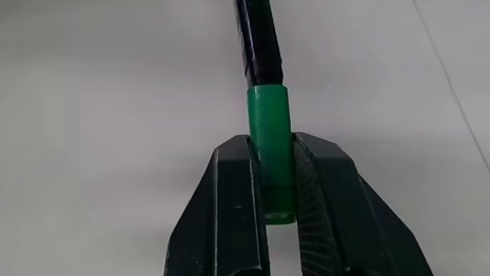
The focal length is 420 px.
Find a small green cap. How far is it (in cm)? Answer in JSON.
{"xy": [267, 123], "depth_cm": 9.7}
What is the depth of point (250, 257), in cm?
6.0
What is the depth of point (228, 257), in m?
0.061
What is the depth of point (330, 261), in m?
0.063
